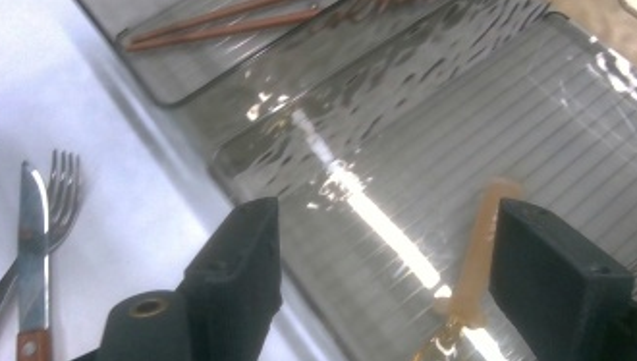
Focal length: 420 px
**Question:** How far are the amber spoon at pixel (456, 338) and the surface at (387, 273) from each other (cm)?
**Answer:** Roughly 4.9 centimetres

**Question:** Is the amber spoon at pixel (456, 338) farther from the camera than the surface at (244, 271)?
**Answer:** Yep

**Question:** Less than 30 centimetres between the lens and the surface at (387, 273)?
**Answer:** Yep

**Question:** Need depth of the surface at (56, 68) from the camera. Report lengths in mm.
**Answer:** Roughly 313 millimetres

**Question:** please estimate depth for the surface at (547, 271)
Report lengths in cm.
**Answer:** Roughly 7.5 centimetres

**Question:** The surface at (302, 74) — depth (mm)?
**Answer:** Roughly 216 millimetres

